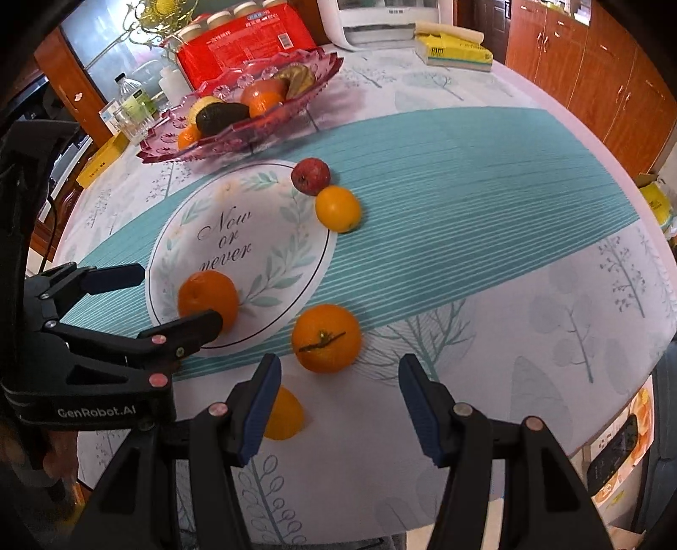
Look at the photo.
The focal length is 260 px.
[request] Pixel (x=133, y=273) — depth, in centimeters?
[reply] 15.6 centimeters
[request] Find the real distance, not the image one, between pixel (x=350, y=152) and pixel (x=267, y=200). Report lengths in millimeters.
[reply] 93 millimeters
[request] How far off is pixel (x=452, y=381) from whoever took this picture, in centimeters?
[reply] 13.9 centimeters
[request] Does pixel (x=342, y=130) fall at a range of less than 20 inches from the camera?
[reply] yep
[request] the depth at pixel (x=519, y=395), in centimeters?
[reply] 12.6 centimeters
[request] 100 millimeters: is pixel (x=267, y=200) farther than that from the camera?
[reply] yep
